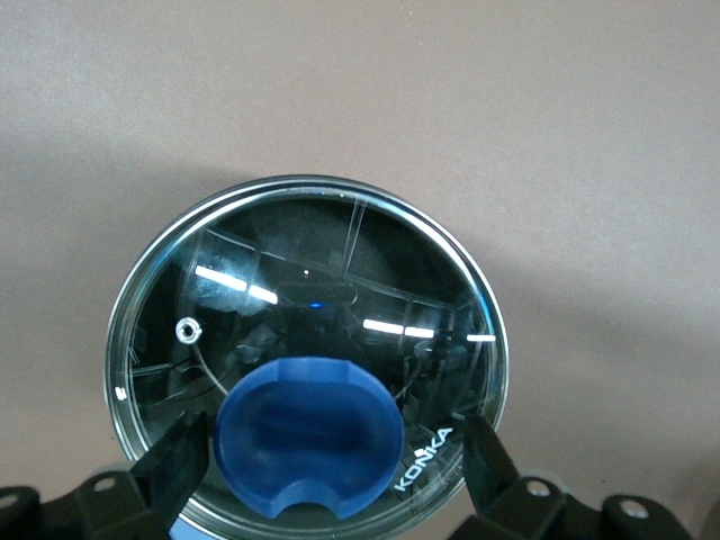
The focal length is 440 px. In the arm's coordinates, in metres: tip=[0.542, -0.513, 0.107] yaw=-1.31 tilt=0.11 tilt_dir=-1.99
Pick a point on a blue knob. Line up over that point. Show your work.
Blue knob: pixel (308, 434)
Spot straight below the gripper: (336, 439)
Gap right in the image ≈ -0.009 m
Gap up in the image ≈ 0.013 m
Image right, in the arm's axes = (cos(yaw), sin(yaw)) = (cos(-1.31), sin(-1.31)) = (0.258, -0.966)
Image up, in the arm's axes = (-sin(yaw), cos(yaw)) = (0.966, 0.258)
Move = gap right × image right + gap up × image up = -0.009 × (0.258, -0.966) + 0.013 × (0.966, 0.258) = (0.010, 0.012) m
Goal = tip + move = (0.542, -0.513) + (0.010, 0.012) = (0.552, -0.501) m
Distance to move = √(0.010² + 0.012²) = 0.016 m
Lined up before the move (within 0.02 m)? 0.016 < 0.02, so yes
